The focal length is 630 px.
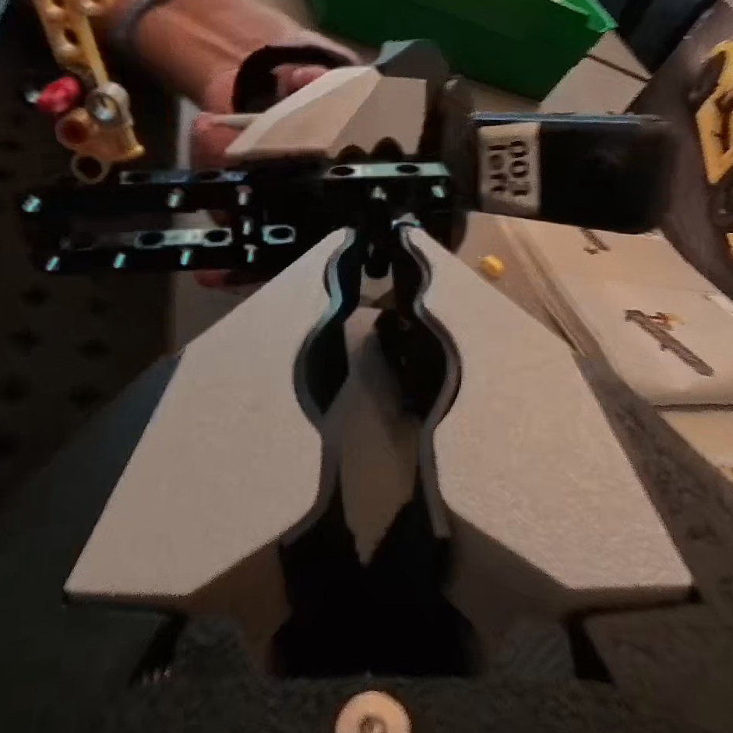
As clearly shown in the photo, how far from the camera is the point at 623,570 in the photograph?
6.8cm

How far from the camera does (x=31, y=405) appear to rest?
8.59 inches

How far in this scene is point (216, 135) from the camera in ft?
0.768

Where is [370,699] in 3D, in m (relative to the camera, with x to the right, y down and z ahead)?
(0.000, 0.027, 0.055)

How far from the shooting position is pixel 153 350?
0.252 meters

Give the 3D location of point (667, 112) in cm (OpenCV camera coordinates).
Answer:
(29.3, -25.0, 57.7)

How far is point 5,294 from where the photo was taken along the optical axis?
0.236 m

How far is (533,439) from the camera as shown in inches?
3.23

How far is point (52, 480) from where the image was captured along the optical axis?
0.079 m

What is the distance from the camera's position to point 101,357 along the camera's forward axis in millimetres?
240

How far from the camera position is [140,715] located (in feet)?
0.179
